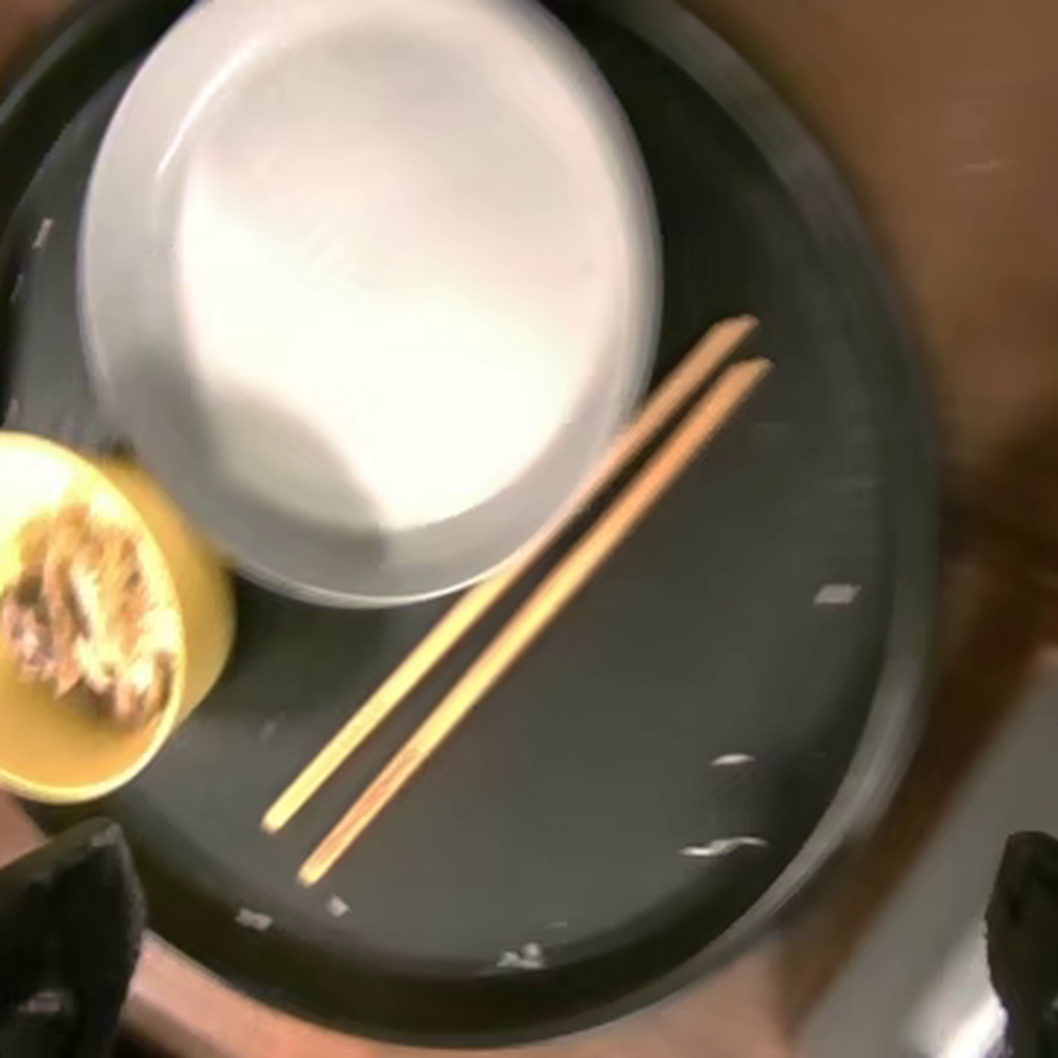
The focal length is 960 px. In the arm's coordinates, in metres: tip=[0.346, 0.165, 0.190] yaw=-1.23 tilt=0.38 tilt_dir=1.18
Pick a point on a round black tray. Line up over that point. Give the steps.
Round black tray: at (700, 718)
Going straight down, the gripper lands at: (753, 531)
Offset right in the picture ≈ -0.013 m
Offset up in the picture ≈ -0.061 m
Picture right, in the arm's axes = (cos(yaw), sin(yaw)) = (cos(-1.23), sin(-1.23)) = (0.334, -0.942)
Picture up, in the arm's axes = (-sin(yaw), cos(yaw)) = (0.942, 0.334)
Move = offset right × picture right + offset up × picture up = -0.013 × (0.334, -0.942) + (-0.061) × (0.942, 0.334) = (-0.062, -0.008) m
Target = tip + move = (0.346, 0.165) + (-0.062, -0.008) = (0.284, 0.157) m
Distance to move = √((-0.062)² + (-0.008)²) = 0.063 m
Already lined up (within 0.02 m)? 0.063 ≥ 0.02, so no
